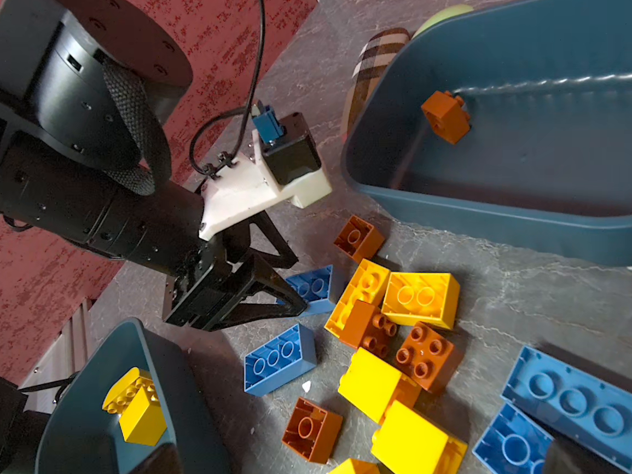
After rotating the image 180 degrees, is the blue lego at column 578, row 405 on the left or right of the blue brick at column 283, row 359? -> Left.
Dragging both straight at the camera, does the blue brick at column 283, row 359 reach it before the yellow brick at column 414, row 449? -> No.
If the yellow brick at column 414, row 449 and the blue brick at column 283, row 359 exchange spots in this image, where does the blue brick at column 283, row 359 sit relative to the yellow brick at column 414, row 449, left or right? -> Right.
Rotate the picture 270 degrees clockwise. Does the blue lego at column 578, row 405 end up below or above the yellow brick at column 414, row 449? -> Above.
